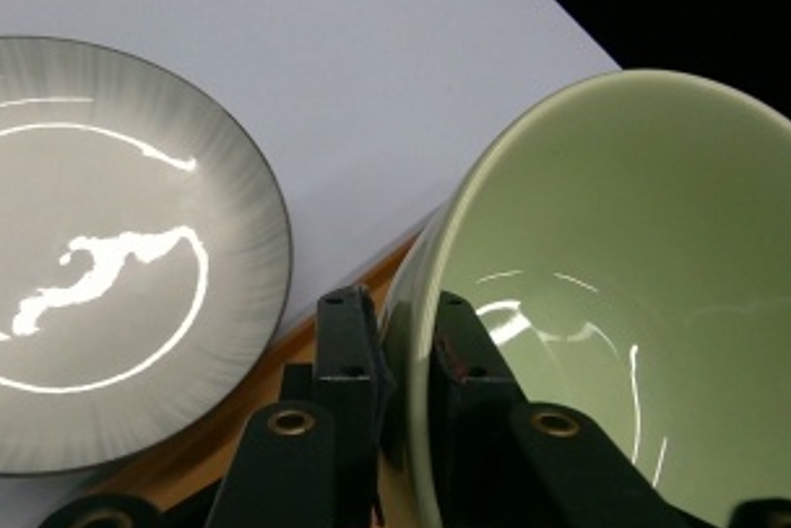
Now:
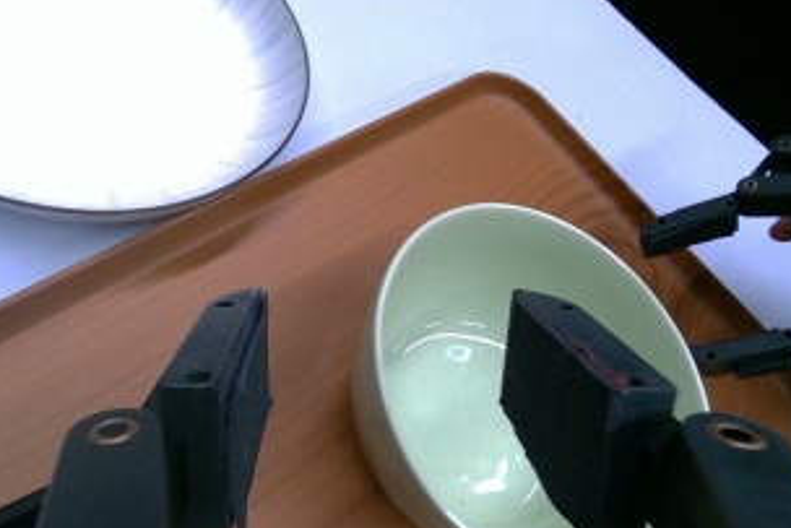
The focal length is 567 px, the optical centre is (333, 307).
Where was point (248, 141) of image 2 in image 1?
[239, 324]
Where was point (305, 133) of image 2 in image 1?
[294, 288]
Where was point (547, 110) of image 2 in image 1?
hidden
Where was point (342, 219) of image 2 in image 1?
hidden
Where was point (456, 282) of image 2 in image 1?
hidden
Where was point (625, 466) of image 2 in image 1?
on the gripper
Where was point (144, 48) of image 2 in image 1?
[120, 217]
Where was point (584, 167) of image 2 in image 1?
hidden
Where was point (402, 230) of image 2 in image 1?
hidden
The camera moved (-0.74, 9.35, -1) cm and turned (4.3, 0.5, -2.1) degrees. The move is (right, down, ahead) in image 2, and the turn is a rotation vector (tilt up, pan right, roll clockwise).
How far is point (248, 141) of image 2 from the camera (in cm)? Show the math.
In image 1: (239, 324)
Lens distortion: small
Without the rotation = (239, 324) rotated by (-4.3, -0.5, 2.1) degrees = (232, 363)
Parallax in y = 363 - 141 = 222 px
Pixels from centre = 363 - 307 = 56 px
Depth = (focal length * move down - pixels from centre * move ahead) / parallax = (567 * 9.35 - 56 * (-1)) / 222 = (5301.45 - (-56)) / 222 = 5357.45 / 222 = 24.1 cm
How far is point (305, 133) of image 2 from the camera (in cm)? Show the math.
In image 1: (294, 288)
Lens distortion: small
Without the rotation = (294, 288) rotated by (-4.3, -0.5, 2.1) degrees = (289, 329)
Parallax in y = 329 - 133 = 196 px
Pixels from centre = 329 - 307 = 22 px
Depth = (focal length * move down - pixels from centre * move ahead) / parallax = (567 * 9.35 - 22 * (-1)) / 196 = (5301.45 - (-22)) / 196 = 5323.45 / 196 = 27.2 cm
